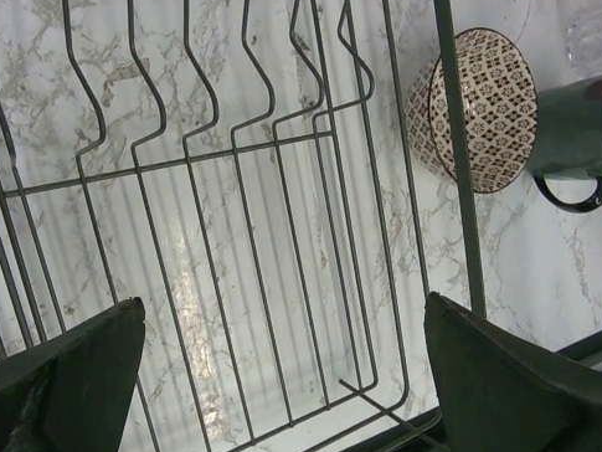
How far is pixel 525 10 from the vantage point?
46.3 cm

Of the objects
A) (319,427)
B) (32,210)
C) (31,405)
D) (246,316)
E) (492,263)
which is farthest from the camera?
(492,263)

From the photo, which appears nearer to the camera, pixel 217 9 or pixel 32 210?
pixel 32 210

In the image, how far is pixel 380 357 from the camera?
398mm

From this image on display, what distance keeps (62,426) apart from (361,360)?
1.049 feet

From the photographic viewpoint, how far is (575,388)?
79mm

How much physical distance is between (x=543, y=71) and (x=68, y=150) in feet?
1.416

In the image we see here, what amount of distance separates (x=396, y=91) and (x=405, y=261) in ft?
0.447

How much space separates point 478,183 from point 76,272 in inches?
11.18

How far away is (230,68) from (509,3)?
28.5cm

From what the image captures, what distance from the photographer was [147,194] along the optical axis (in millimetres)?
300

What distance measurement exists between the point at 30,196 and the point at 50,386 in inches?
8.38

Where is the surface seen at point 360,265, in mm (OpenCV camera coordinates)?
(47, 31, 384)

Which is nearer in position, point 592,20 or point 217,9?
point 217,9

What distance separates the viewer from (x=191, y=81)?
31.1 centimetres

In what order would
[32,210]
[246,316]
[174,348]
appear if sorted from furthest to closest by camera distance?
[246,316] → [174,348] → [32,210]

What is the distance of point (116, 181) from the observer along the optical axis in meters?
0.291

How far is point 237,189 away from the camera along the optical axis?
330 millimetres

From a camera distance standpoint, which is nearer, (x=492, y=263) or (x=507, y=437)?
(x=507, y=437)

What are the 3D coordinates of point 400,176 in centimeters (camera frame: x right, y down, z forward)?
(8.0, -3.9, 39.9)

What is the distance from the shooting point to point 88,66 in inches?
11.05

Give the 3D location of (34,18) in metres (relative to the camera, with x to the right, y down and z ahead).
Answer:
(-0.146, -0.114, 0.266)

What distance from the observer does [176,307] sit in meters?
0.313
